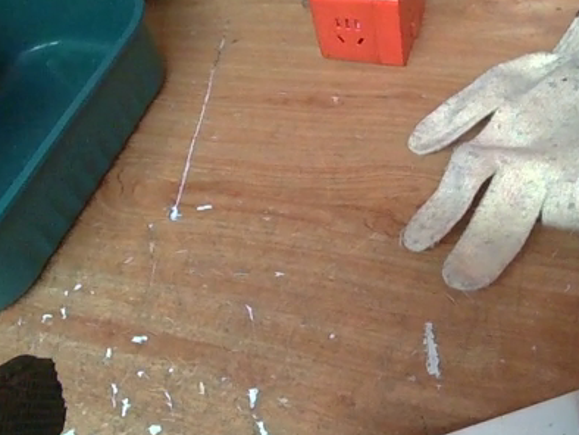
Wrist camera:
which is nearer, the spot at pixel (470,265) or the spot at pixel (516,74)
spot at pixel (470,265)

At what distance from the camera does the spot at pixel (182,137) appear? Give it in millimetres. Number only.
385

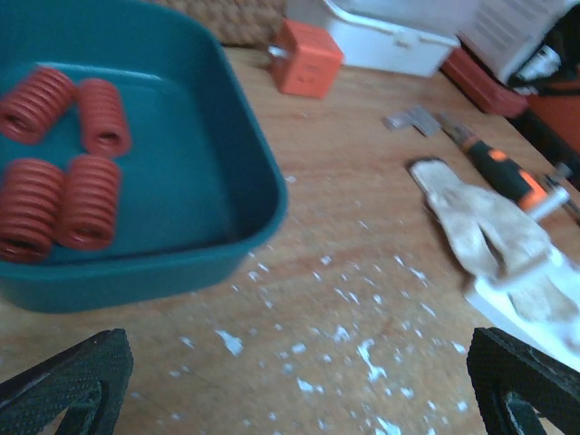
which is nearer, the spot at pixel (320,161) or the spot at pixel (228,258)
spot at pixel (228,258)

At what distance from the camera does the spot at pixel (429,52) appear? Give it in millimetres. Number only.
558

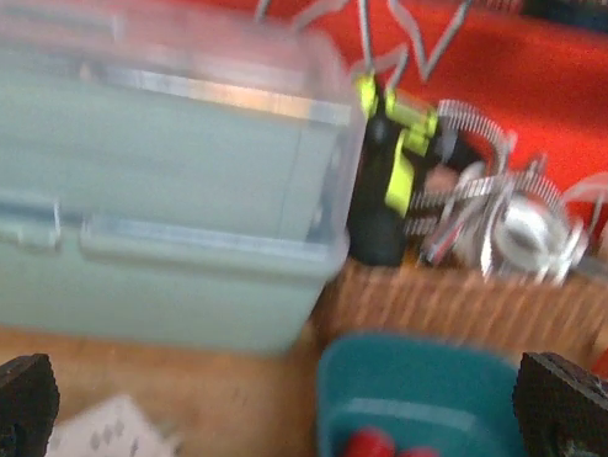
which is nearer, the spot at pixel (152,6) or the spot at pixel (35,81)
spot at pixel (35,81)

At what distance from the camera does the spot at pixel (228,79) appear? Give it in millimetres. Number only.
272

